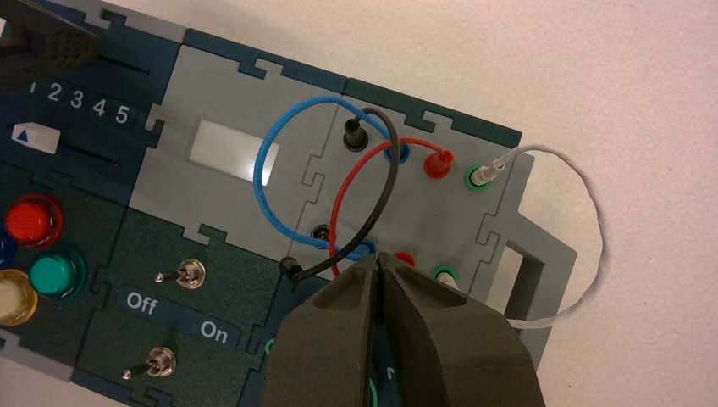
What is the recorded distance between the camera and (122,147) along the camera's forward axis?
0.21 m

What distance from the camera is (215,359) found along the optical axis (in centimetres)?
20.4

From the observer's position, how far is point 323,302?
90mm

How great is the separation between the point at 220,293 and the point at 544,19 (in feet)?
1.00

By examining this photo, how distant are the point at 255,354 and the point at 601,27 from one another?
0.34m

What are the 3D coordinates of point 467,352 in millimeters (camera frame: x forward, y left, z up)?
(71, -22, -30)

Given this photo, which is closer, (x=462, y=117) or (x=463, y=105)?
(x=462, y=117)

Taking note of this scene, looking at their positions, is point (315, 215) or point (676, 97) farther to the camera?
point (676, 97)

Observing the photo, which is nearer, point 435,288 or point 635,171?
point 435,288

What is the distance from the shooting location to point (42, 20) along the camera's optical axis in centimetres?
16.5

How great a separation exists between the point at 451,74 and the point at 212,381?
0.27 meters

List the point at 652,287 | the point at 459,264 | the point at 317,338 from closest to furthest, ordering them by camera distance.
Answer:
the point at 317,338 < the point at 459,264 < the point at 652,287

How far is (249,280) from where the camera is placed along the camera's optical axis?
20.3 cm

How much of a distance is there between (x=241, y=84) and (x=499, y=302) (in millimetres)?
236

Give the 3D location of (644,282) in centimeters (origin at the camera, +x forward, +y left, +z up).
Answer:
(26.7, -21.5, -6.1)

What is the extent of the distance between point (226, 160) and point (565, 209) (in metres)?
0.24

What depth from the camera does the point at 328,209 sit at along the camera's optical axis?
20.0 cm

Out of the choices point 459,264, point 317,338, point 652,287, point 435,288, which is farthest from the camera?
point 652,287

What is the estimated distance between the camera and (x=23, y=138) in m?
0.20

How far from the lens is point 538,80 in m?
0.28

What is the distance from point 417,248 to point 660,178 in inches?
8.37

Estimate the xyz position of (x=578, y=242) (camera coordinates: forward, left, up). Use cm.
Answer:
(27.2, -16.8, -3.1)

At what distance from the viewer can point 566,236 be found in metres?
0.27
